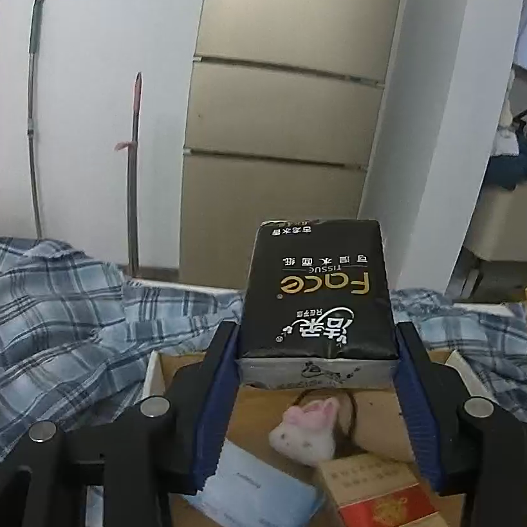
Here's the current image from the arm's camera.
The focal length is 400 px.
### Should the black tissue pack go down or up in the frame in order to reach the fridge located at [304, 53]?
up

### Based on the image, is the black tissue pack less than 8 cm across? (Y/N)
Y

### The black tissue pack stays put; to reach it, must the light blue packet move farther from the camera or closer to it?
closer

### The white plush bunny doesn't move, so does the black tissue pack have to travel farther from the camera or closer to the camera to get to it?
farther

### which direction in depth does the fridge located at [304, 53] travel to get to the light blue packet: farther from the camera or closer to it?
closer

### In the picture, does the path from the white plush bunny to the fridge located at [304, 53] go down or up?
up

